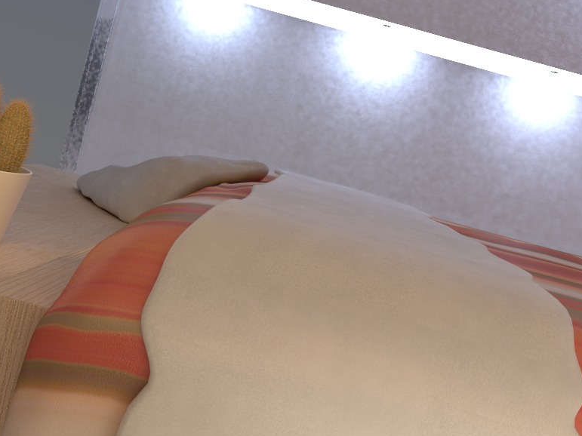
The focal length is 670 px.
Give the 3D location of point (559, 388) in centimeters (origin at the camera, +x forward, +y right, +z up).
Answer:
(72, 29, -18)

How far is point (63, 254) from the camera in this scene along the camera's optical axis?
48.2 inches

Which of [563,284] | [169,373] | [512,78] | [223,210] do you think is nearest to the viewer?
[169,373]

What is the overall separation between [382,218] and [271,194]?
0.87 ft

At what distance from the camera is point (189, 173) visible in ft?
5.85

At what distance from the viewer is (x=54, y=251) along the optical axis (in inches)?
48.4

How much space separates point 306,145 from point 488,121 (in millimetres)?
1030

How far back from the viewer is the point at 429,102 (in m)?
3.70

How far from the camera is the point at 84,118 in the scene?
3776 mm

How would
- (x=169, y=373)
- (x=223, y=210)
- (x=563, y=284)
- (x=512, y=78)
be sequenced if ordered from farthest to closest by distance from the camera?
(x=512, y=78)
(x=563, y=284)
(x=223, y=210)
(x=169, y=373)

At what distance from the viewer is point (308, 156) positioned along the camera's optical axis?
3756 millimetres

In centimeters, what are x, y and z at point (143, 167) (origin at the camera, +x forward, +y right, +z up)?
(182, -40, 14)

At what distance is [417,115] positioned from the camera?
3.71 m

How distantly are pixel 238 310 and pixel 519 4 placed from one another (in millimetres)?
3222

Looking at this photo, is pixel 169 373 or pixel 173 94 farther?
pixel 173 94

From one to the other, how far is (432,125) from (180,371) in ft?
10.6

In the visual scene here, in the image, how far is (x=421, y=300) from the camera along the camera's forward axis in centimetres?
76

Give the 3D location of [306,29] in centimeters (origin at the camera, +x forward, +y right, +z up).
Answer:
(369, 9, 105)

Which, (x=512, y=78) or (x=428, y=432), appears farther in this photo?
(x=512, y=78)

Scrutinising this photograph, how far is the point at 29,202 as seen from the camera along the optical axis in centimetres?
164

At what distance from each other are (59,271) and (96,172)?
1.15 m

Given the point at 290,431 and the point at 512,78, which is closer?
the point at 290,431

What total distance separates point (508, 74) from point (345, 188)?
1.90m
